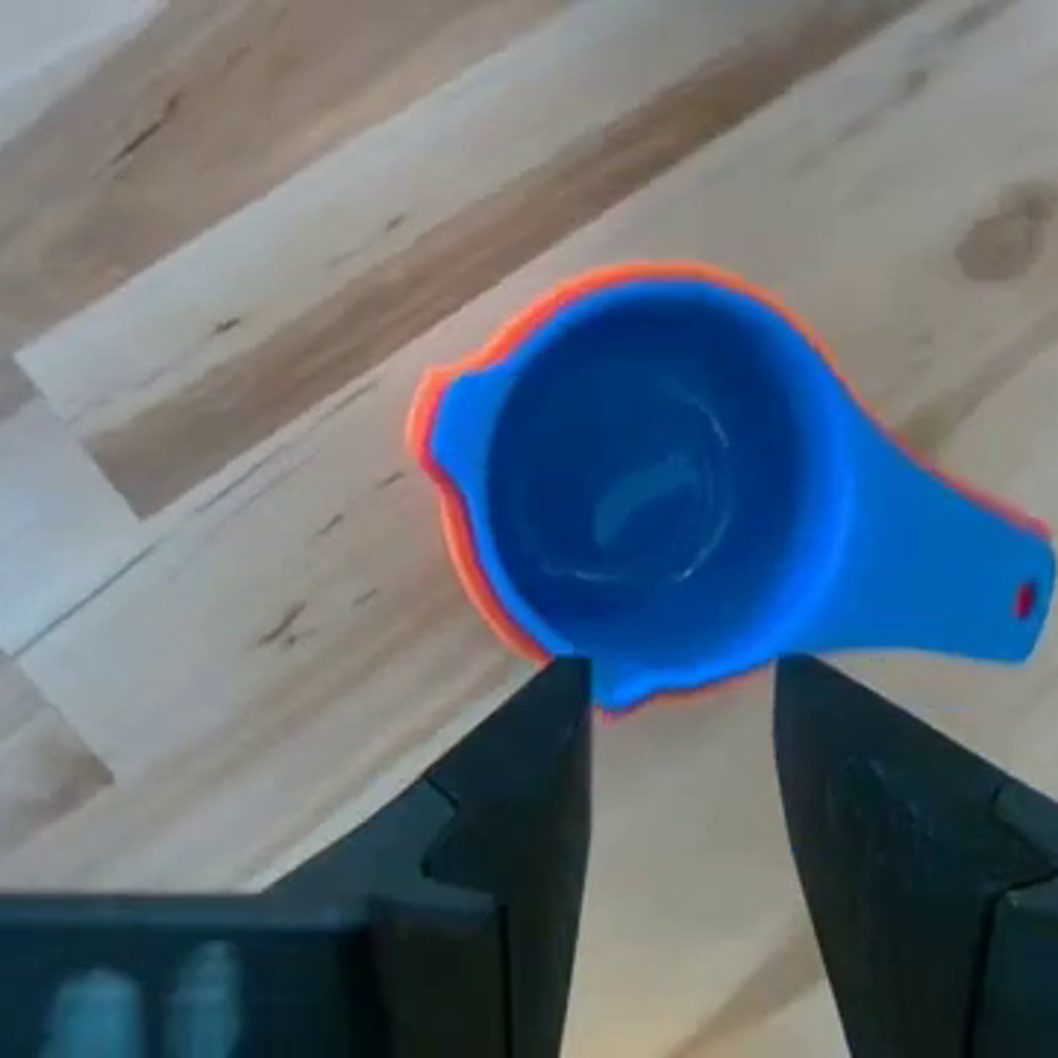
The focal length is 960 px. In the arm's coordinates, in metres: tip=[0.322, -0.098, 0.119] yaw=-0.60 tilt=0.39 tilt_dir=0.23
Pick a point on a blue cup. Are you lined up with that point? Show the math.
Blue cup: at (703, 527)
Going straight down, the gripper lands at: (548, 609)
Error right in the image ≈ 0.039 m
Error up in the image ≈ 0.014 m
Image right, in the arm's axes = (cos(yaw), sin(yaw)) = (cos(-0.60), sin(-0.60)) = (0.825, -0.565)
Image up, in the arm's axes = (-sin(yaw), cos(yaw)) = (0.565, 0.825)
Move = error right × image right + error up × image up = 0.039 × (0.825, -0.565) + 0.014 × (0.565, 0.825) = (0.040, -0.010) m
New position = tip + move = (0.322, -0.098) + (0.040, -0.010) = (0.362, -0.108) m
Distance to move = √(0.040² + (-0.010)²) = 0.041 m
Lined up (within 0.02 m)? 0.041 ≥ 0.02, so no
